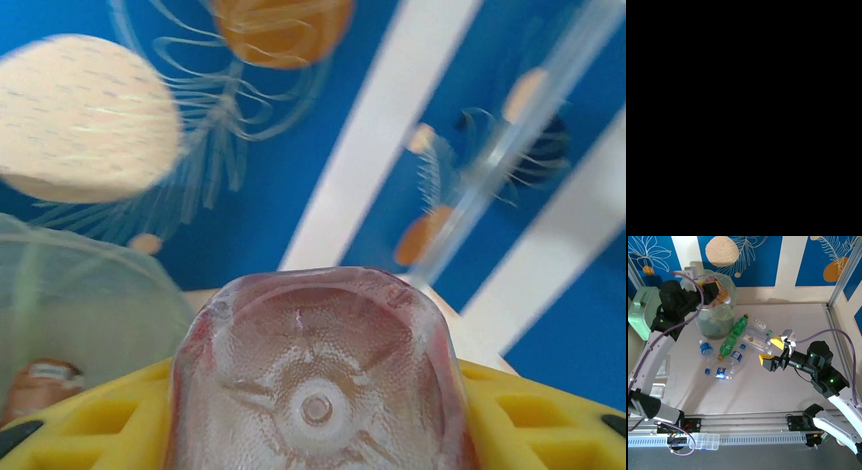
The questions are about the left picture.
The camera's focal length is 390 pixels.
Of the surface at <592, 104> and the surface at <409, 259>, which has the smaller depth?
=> The surface at <592, 104>.
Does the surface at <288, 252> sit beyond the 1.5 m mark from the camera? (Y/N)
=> N.
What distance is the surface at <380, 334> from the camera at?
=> 0.081 m.
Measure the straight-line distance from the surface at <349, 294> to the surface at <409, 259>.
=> 0.806 m.
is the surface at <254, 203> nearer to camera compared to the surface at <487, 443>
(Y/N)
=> N.
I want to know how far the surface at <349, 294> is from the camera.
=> 0.081 m.
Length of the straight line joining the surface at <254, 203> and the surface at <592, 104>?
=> 0.605 m.
